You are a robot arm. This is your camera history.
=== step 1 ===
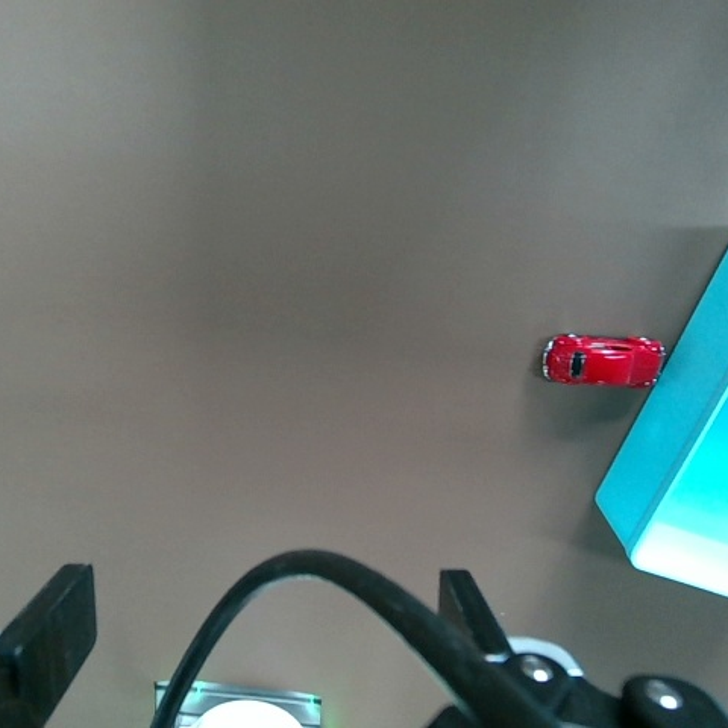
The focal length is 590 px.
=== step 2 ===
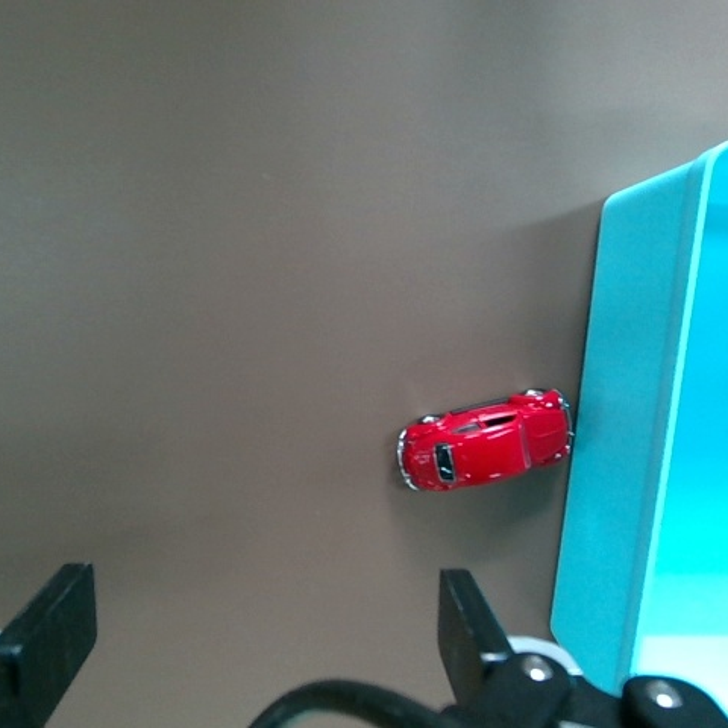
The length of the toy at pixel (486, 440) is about 9.3 cm.
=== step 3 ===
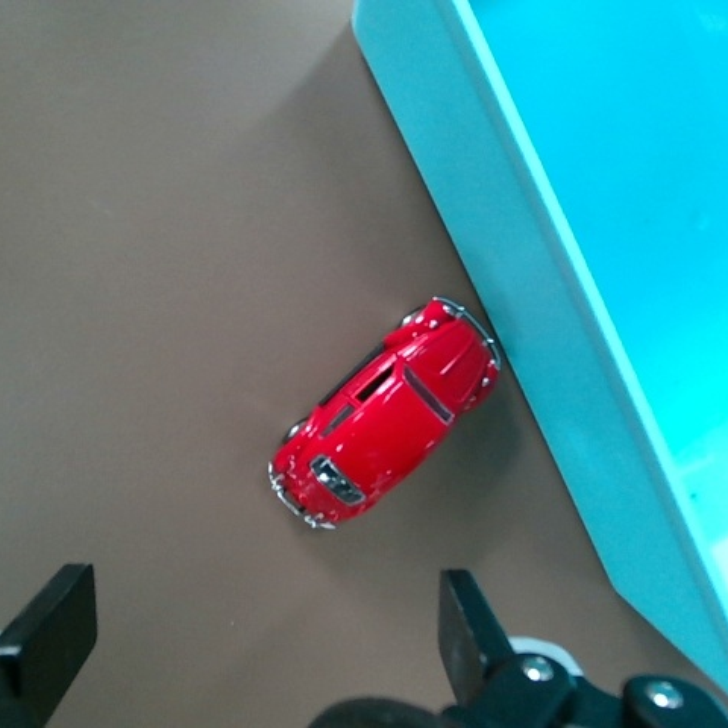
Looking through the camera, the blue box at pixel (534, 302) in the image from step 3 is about 18.7 cm away.
